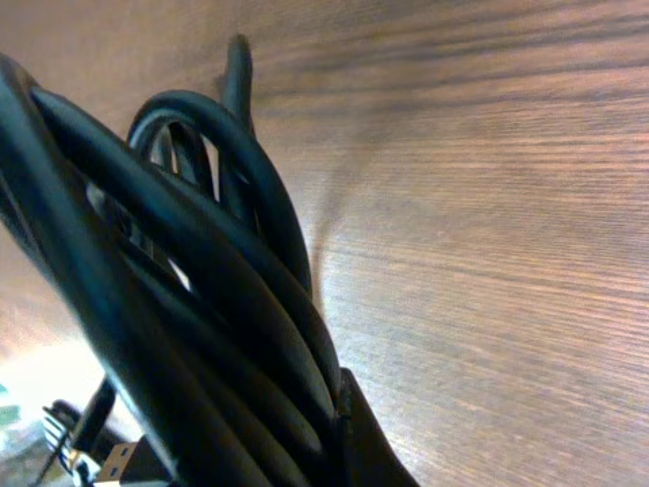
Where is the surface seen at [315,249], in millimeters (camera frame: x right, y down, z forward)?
(-5, 3, 241)

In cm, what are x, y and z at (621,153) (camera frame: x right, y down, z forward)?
(9.9, -3.0, 15.1)

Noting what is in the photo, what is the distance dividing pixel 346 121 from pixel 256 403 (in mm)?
165

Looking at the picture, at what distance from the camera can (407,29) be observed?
0.18 meters

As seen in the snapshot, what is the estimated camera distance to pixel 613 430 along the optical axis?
0.17 metres

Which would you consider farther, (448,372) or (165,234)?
(448,372)

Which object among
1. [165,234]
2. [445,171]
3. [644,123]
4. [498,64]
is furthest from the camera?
[445,171]

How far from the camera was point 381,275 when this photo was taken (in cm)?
21.9

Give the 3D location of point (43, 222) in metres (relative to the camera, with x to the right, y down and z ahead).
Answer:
(-0.039, -0.003, 0.059)

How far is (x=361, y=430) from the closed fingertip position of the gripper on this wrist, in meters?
0.03

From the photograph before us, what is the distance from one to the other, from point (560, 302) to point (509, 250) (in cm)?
2.7

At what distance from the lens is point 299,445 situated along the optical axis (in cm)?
7.6

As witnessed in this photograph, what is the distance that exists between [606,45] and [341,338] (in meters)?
0.17

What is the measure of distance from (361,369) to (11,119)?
0.681 feet

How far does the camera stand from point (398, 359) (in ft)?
0.73

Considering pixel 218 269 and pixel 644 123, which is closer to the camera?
pixel 218 269

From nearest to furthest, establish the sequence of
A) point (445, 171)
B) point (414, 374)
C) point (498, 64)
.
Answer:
1. point (498, 64)
2. point (445, 171)
3. point (414, 374)

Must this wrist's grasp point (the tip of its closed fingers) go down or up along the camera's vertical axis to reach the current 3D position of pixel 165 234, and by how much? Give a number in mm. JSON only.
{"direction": "up", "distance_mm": 36}

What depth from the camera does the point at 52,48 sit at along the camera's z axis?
37.7cm

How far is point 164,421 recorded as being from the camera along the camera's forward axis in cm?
5.6

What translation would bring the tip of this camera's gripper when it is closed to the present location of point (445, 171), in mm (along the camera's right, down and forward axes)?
(57, -65, 94)

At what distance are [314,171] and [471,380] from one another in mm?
126

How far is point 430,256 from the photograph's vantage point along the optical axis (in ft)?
0.66

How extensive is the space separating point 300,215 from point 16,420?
2806 millimetres

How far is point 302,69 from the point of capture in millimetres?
222

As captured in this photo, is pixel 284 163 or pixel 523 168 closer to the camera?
pixel 523 168

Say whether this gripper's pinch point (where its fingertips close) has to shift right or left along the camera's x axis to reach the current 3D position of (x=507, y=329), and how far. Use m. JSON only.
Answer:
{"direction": "right", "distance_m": 0.082}
